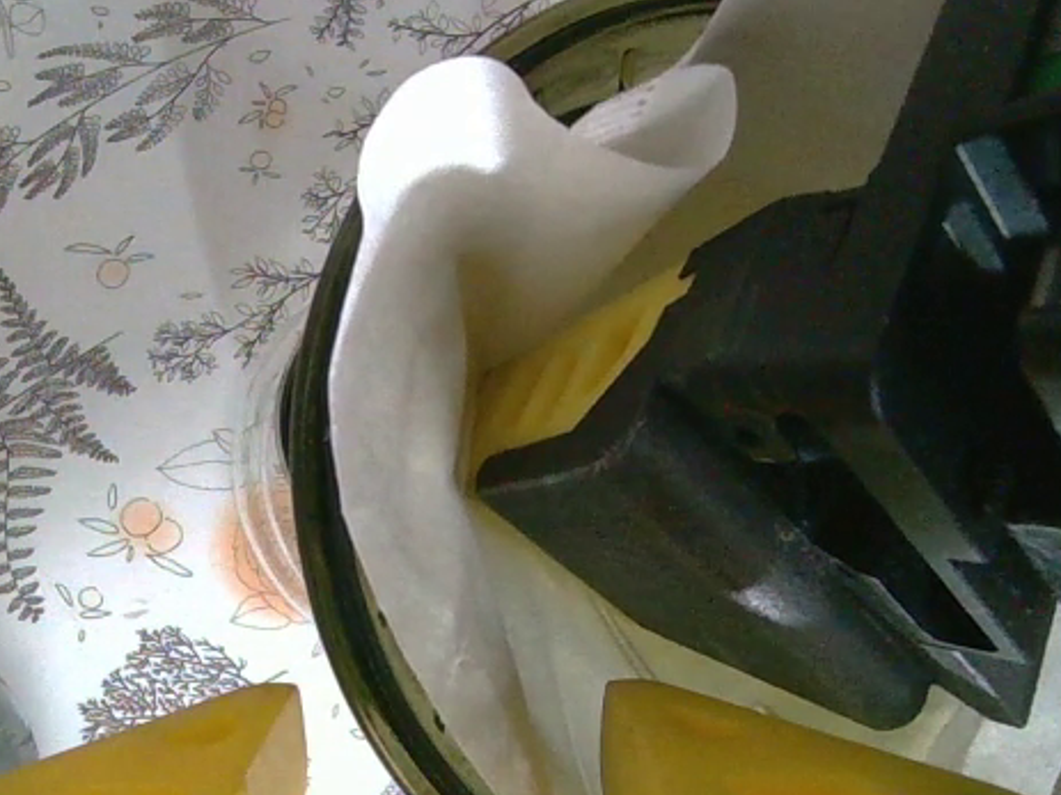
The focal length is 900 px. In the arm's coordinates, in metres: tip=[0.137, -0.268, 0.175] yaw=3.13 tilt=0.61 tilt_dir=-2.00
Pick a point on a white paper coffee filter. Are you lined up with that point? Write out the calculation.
White paper coffee filter: at (431, 303)
Spot straight below the gripper: (455, 722)
Offset right in the picture ≈ -0.006 m
Offset up in the picture ≈ 0.041 m
Picture right, in the arm's axes = (cos(yaw), sin(yaw)) = (cos(3.13), sin(3.13)) = (-1.000, 0.012)
Picture up, in the arm's axes = (-sin(yaw), cos(yaw)) = (-0.012, -1.000)
Move = offset right × picture right + offset up × picture up = -0.006 × (-1.000, 0.012) + 0.041 × (-0.012, -1.000) = (0.006, -0.041) m
Goal = tip + move = (0.137, -0.268) + (0.006, -0.041) = (0.143, -0.309) m
Distance to move = √(0.006² + (-0.041)²) = 0.041 m
Lined up (within 0.02 m)? 0.041 ≥ 0.02, so no
